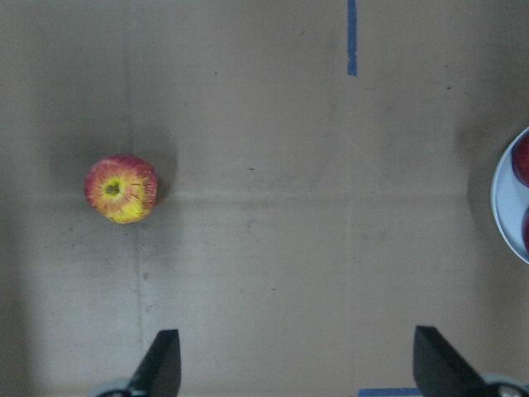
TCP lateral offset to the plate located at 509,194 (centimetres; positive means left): -25.9
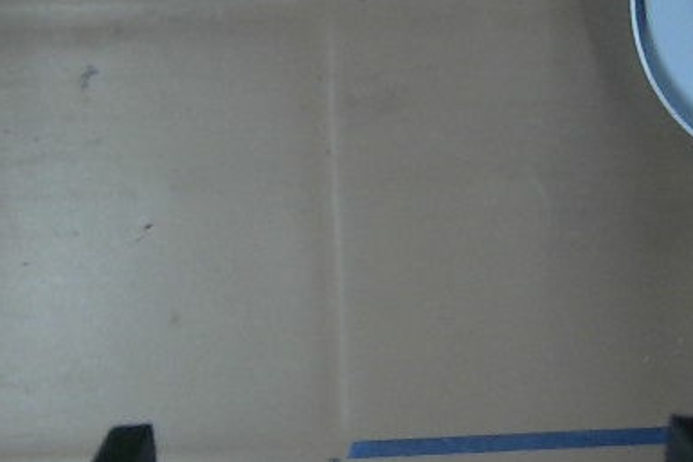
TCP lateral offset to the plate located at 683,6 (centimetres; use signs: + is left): -15.2
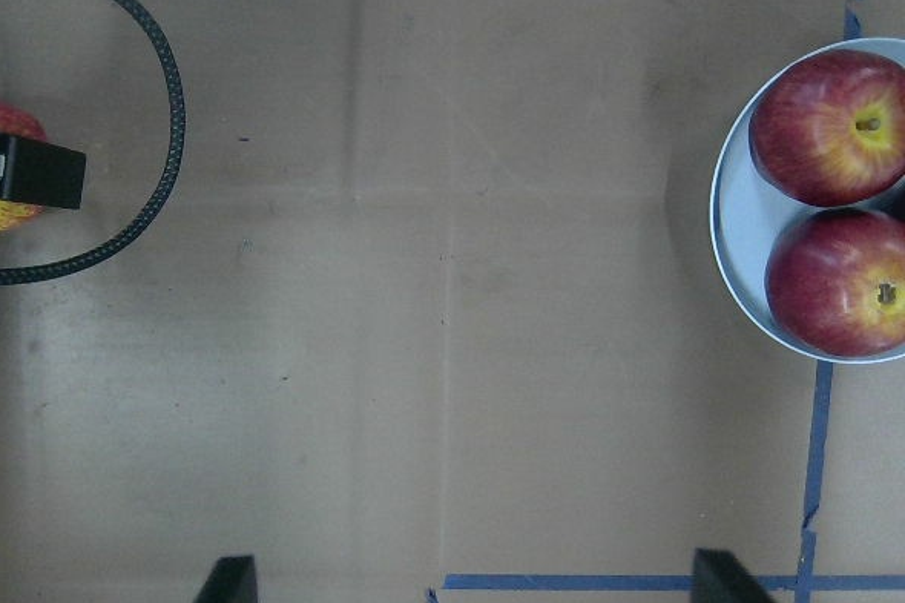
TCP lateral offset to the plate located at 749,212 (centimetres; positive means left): -17.8
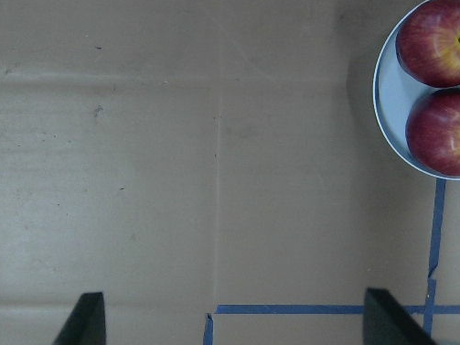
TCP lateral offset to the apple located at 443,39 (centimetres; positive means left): -18.8
